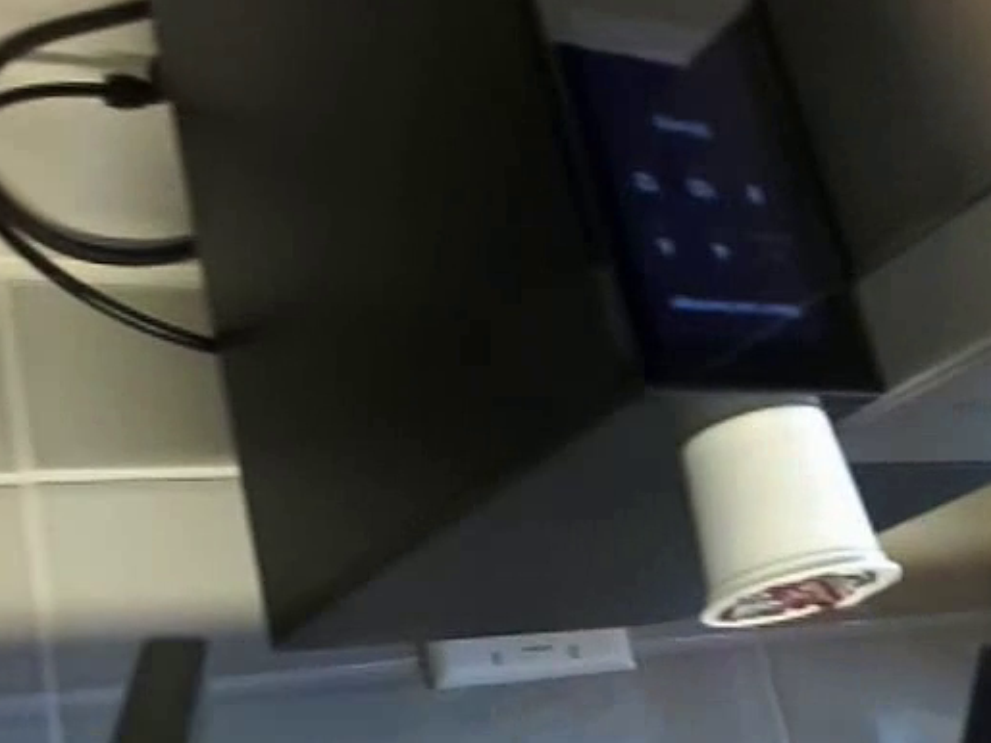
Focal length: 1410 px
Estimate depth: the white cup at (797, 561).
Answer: Roughly 13.2 in.
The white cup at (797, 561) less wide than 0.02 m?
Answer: Nope
